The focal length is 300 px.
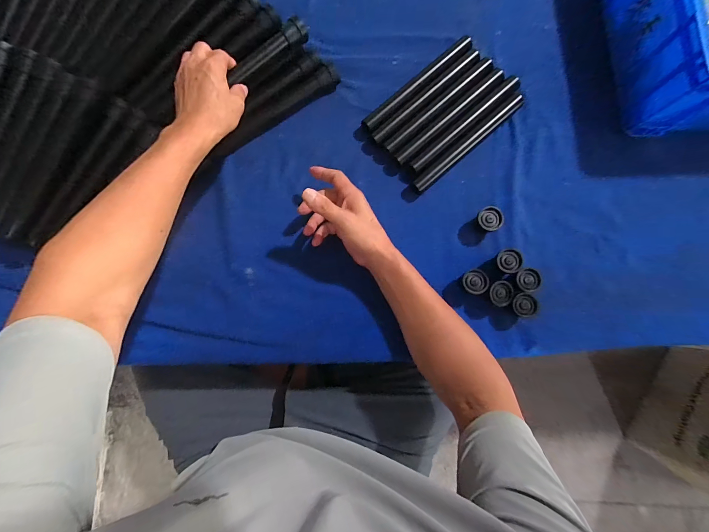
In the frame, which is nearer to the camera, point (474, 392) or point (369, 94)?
point (474, 392)

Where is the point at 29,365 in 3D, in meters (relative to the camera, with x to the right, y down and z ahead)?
(-0.216, 0.066, 0.198)

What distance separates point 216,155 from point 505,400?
0.542 metres

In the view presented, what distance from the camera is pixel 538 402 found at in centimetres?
107.3

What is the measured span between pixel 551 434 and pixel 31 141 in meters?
1.558

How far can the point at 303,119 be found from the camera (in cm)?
49.2

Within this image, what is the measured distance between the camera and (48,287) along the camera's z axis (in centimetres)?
23.7

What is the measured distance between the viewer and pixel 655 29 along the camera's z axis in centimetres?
41.1

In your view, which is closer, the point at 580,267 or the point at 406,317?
the point at 406,317

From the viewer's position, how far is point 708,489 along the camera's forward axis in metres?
0.899

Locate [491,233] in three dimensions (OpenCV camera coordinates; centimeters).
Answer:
(20.5, -4.9, 44.6)

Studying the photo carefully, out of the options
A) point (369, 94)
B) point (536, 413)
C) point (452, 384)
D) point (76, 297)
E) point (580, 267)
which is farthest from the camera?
point (536, 413)

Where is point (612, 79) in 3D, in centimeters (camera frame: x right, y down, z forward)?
(42.9, -30.9, 49.6)

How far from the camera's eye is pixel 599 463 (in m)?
1.032

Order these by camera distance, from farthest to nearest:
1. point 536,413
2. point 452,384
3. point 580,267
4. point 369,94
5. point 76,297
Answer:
point 536,413 > point 580,267 > point 369,94 > point 452,384 > point 76,297

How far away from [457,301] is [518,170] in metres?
0.226

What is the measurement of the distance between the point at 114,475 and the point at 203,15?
136.9cm

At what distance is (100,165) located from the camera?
1.430 ft

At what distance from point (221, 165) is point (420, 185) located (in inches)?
12.62

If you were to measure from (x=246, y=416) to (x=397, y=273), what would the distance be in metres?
0.363

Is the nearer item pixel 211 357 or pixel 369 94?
pixel 211 357

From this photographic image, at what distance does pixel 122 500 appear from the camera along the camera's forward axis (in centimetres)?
100.5

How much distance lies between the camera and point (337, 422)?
0.512 m
